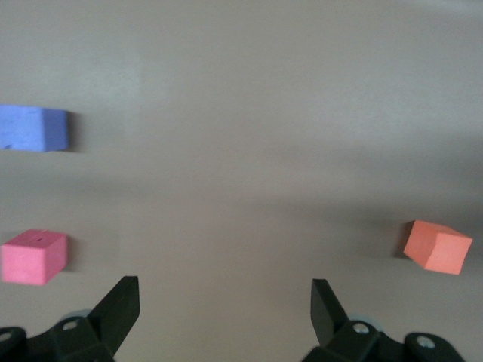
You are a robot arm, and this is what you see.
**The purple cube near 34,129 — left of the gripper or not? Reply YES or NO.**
YES

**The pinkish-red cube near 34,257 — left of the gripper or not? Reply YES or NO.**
YES

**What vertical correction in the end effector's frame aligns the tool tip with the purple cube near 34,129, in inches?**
For the arm to point straight at the purple cube near 34,129, its up/down shift in the tool frame is 4.6 in up.

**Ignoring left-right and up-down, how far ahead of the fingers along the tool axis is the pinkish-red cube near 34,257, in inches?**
The pinkish-red cube near 34,257: 10.1 in.

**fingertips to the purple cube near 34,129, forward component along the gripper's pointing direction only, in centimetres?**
Something like 23.4 cm.

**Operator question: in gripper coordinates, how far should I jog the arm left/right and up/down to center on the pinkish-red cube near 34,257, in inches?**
It's 11.8 in to the left and 2.7 in down.

